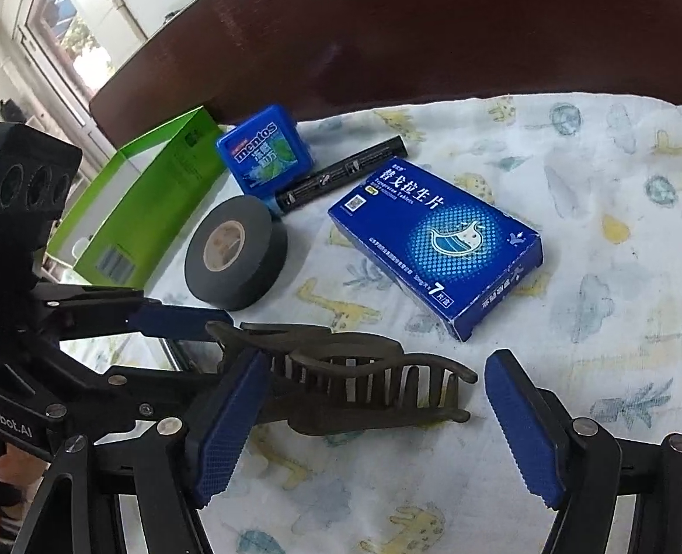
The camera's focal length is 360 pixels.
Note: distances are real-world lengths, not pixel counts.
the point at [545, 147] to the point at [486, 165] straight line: 3.8 centimeters
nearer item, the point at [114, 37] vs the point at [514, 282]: the point at [514, 282]
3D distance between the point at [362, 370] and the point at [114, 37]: 152.5 centimeters
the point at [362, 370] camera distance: 11.9 centimeters
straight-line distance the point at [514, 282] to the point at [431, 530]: 10.6 centimeters
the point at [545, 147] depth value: 17.2 centimeters
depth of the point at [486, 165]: 19.3 centimeters
